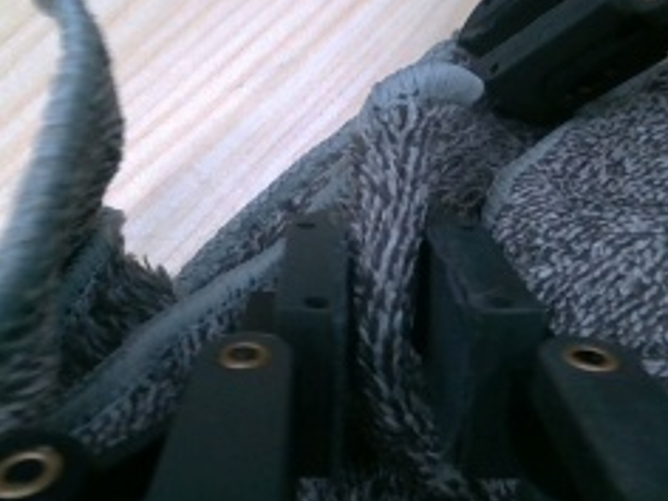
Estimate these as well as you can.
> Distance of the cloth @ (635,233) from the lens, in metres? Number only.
0.092
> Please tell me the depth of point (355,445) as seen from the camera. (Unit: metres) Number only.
0.090
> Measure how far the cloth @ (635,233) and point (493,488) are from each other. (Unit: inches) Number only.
1.7
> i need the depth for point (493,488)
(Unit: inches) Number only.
3.3
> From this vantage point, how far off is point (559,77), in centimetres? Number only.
13.4
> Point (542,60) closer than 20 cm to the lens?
Yep.
